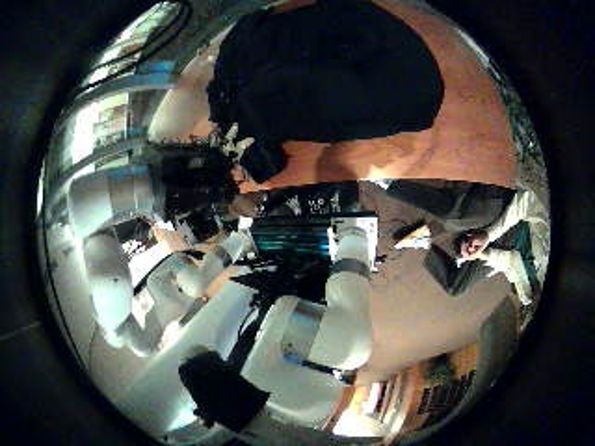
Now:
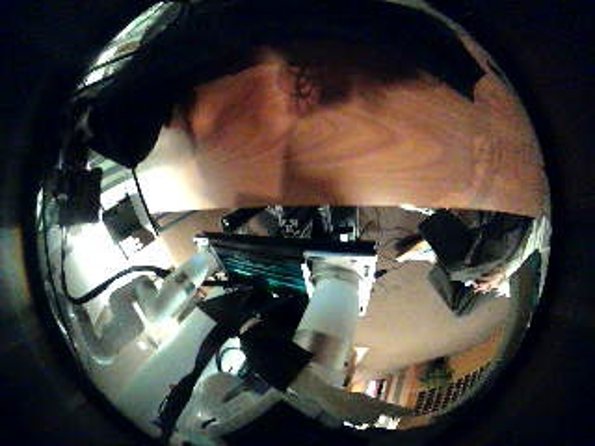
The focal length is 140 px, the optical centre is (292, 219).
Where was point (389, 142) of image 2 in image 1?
[378, 150]
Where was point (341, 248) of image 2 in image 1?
[354, 214]
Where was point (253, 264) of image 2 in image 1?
[285, 237]
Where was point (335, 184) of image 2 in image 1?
[354, 170]
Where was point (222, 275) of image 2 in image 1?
[251, 255]
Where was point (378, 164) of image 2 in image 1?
[373, 160]
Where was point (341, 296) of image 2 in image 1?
[357, 242]
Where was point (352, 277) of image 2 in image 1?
[363, 233]
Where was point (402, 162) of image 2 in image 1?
[384, 158]
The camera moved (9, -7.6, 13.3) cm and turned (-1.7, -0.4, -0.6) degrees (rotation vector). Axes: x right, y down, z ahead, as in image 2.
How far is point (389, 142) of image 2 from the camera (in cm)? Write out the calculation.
In image 1: (378, 150)
Lens distortion: too large to triangulate
Estimated depth ≈ 9.6 cm
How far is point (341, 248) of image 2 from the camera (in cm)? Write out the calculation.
In image 1: (354, 214)
Lens distortion: small
With the camera's turn undone = (354, 214) rotated by (1.7, 0.4, 0.6) degrees = (355, 210)
Shift in y = 210 − 248 = -38 px
Pixels from centre = 210 − 219 = -9 px
Depth = (focal length × move down − pixels from centre × move ahead) ÷ shift = (140 × (-7.6) − (-9) × 13.3) ÷ (-38) = (-1064 − (-119.7)) ÷ (-38) = -944.3 ÷ (-38) = 24.8 cm
